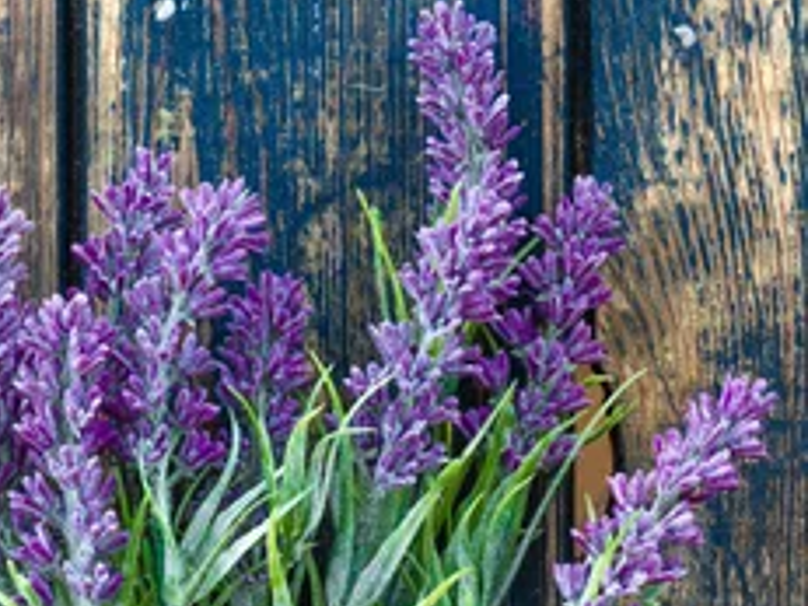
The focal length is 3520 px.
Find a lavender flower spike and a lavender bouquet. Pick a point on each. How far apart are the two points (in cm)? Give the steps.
Lavender flower spike: at (445, 253), depth ≈ 70.7 cm
Lavender bouquet: at (131, 530), depth ≈ 71.2 cm
Offset in the image plane ≈ 8.5 cm
Depth offset = 71.2 - 70.7 = 0.5 cm
Distance = √(offset in the image plane² + depth offset²) = √(8.5² + 0.5²) = 8.5 cm
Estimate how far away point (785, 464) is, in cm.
78.9
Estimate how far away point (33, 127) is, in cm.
78.2
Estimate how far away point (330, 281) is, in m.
0.782
